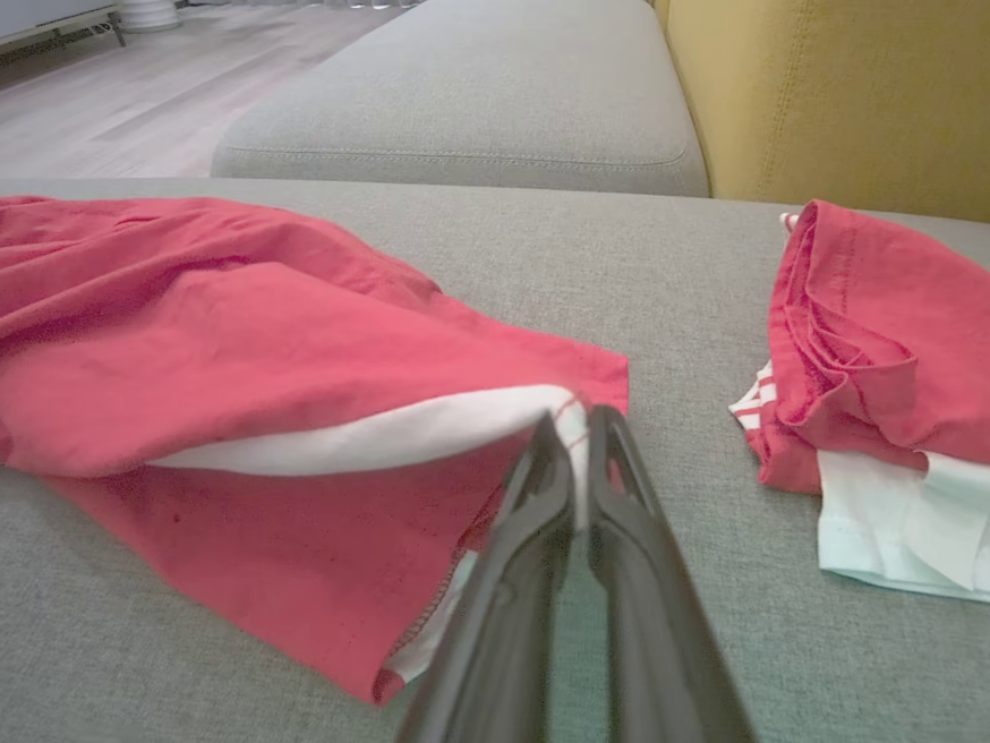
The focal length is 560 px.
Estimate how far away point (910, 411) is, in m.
0.19
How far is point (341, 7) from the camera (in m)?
3.21
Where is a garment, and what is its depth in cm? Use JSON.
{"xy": [184, 353], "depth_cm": 16.5}
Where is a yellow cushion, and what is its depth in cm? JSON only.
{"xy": [904, 56], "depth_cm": 43.6}
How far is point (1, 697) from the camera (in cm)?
15.3
